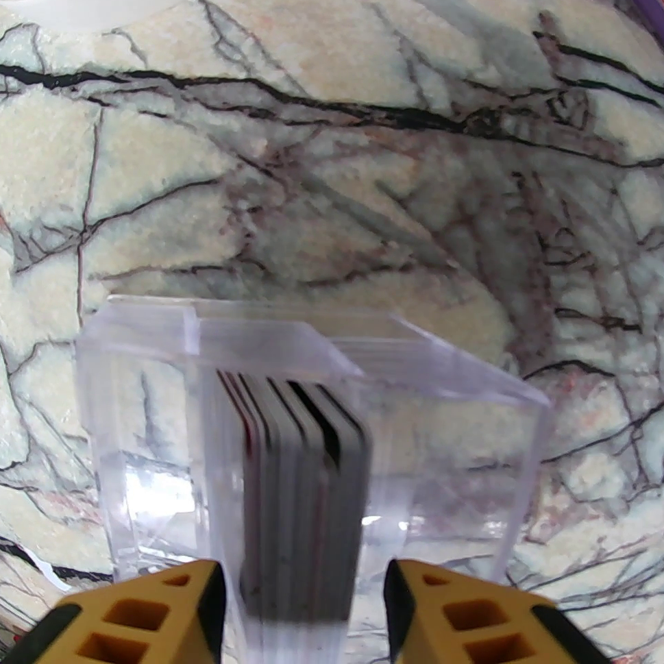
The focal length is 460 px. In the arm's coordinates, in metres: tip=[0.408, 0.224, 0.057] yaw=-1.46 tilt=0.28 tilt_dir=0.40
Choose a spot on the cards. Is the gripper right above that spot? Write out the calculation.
Cards: pixel (305, 484)
Spot straight below the gripper: (320, 545)
Gap right in the image ≈ -0.001 m
Gap up in the image ≈ 0.025 m
Image right, in the arm's axes = (cos(yaw), sin(yaw)) = (cos(-1.46), sin(-1.46)) = (0.111, -0.994)
Image up, in the arm's axes = (-sin(yaw), cos(yaw)) = (0.994, 0.111)
Move = gap right * image right + gap up * image up = -0.001 * (0.111, -0.994) + 0.025 * (0.994, 0.111) = (0.025, 0.004) m
New position = tip + move = (0.408, 0.224) + (0.025, 0.004) = (0.433, 0.228) m
Length of the move = sqrt(0.025^2 + 0.004^2) = 0.025 m
Lined up (within 0.02 m)? 0.025 >= 0.02, so no
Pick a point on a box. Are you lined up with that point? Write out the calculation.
Box: pixel (140, 441)
Spot straight below the gripper: (320, 545)
Gap right in the image ≈ -0.067 m
Gap up in the image ≈ -0.007 m, after correcting for the viewing angle (in raw pixels, the point is above the landing spot)
Image right, in the arm's axes = (cos(yaw), sin(yaw)) = (cos(-1.46), sin(-1.46)) = (0.111, -0.994)
Image up, in the arm's axes = (-sin(yaw), cos(yaw)) = (0.994, 0.111)
Move = gap right * image right + gap up * image up = -0.067 * (0.111, -0.994) + (-0.007) * (0.994, 0.111) = (-0.014, 0.066) m
New position = tip + move = (0.408, 0.224) + (-0.014, 0.066) = (0.394, 0.290) m
Length of the move = sqrt((-0.014)^2 + 0.066^2) = 0.067 m
Lined up (within 0.02 m)? 0.067 >= 0.02, so no
